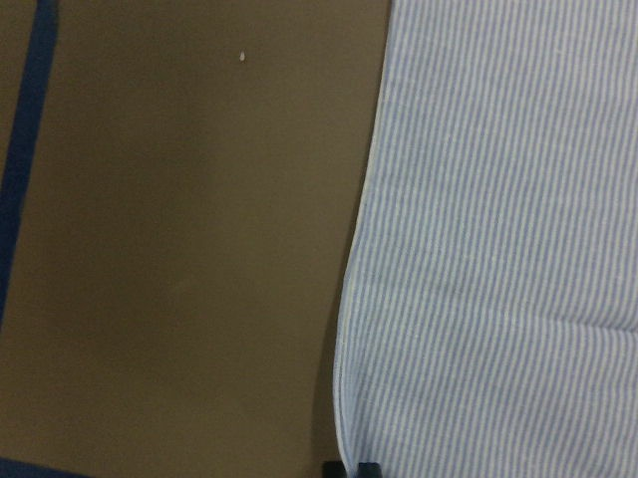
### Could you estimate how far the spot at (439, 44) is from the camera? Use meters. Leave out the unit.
0.160

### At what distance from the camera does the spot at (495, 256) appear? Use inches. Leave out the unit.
6.2

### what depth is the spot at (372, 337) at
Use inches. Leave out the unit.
6.2

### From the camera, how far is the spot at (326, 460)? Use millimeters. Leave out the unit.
158

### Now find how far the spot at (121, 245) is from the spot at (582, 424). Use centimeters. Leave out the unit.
16.8

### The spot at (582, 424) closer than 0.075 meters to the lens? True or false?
false

